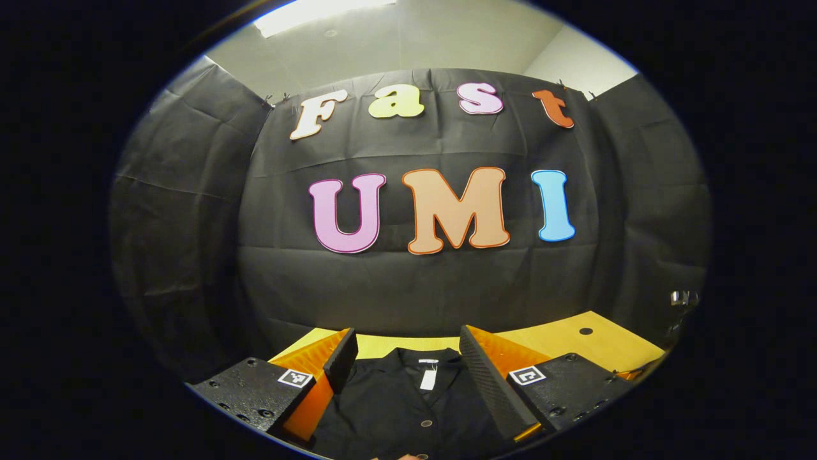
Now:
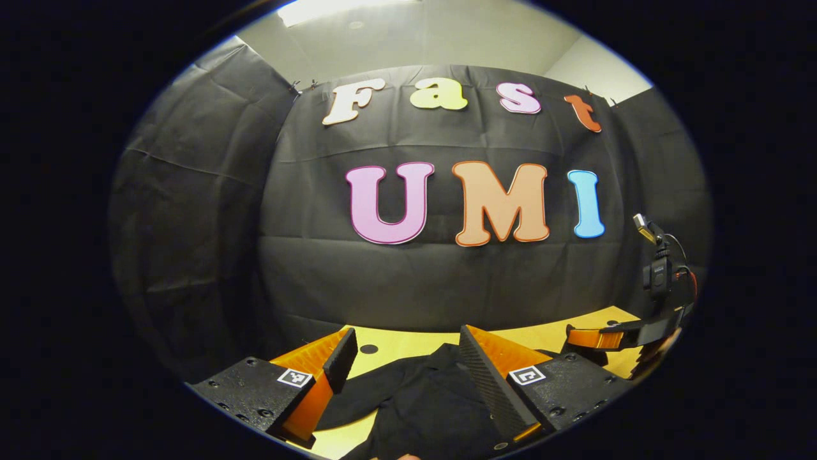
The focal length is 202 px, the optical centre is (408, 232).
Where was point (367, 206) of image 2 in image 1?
[328, 217]
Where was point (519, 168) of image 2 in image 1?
[473, 173]
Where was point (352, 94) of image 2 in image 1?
[317, 107]
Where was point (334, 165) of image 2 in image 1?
[299, 179]
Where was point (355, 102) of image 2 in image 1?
[319, 115]
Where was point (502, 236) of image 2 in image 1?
[456, 243]
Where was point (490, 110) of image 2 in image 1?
[448, 113]
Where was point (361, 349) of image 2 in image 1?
hidden
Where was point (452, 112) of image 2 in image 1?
[408, 119]
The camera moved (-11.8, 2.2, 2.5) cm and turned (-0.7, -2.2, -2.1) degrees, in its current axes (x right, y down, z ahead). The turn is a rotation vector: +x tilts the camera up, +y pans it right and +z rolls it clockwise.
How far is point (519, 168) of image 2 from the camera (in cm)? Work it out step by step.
Same point in image 1: (473, 173)
Lens distortion: too large to triangulate
Estimated depth ≈ 54.8 cm
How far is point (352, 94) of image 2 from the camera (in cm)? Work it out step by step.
Same point in image 1: (317, 107)
Lens distortion: too large to triangulate
Estimated depth ≈ 69.6 cm
